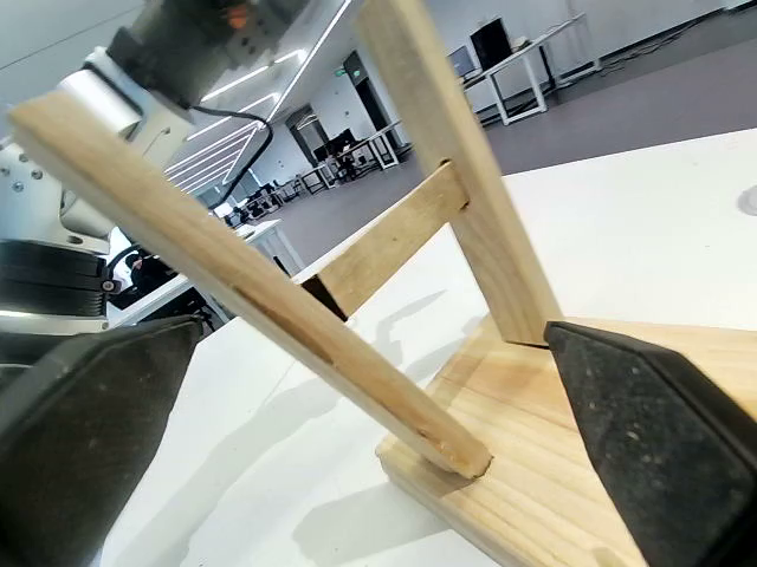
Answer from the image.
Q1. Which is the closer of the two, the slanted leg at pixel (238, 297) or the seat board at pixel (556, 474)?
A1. The slanted leg

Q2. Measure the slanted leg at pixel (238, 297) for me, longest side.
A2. 20.2 centimeters

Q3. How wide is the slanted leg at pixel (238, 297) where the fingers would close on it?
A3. 2.1 centimeters

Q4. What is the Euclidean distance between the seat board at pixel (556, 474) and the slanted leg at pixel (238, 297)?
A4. 14.4 centimeters

